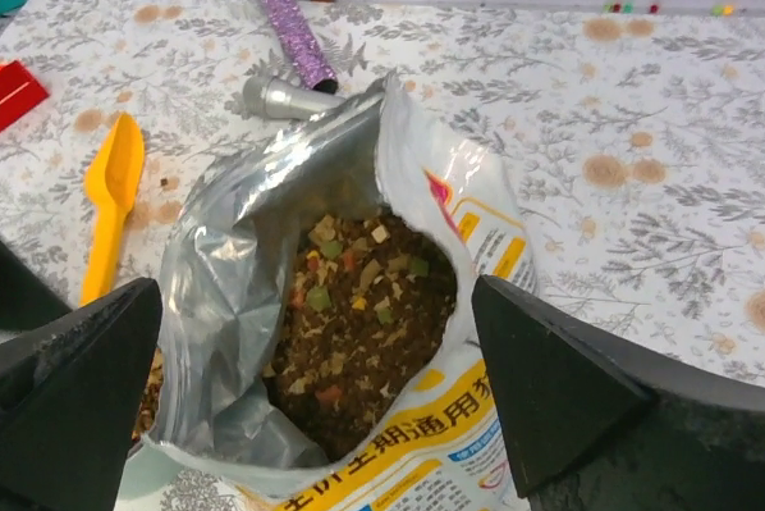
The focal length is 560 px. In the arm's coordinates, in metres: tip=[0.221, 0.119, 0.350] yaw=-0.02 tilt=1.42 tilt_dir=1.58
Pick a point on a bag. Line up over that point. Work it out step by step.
Bag: at (212, 275)
Spot straight below the gripper: (396, 466)
Gap right in the picture ≈ -0.090 m
Gap up in the picture ≈ 0.079 m
Picture right, in the arm's axes = (cos(yaw), sin(yaw)) = (cos(-0.02), sin(-0.02)) = (1.000, -0.020)
Picture up, in the arm's axes = (-sin(yaw), cos(yaw)) = (0.020, 1.000)
Move = gap right * picture right + gap up * picture up = -0.090 * (1.000, -0.020) + 0.079 * (0.020, 1.000) = (-0.088, 0.081) m
Target = tip + move = (0.221, 0.119) + (-0.088, 0.081) = (0.133, 0.200) m
Distance to move = sqrt((-0.088)^2 + 0.081^2) = 0.120 m
Lined up already (within 0.02 m)? 0.120 >= 0.02, so no
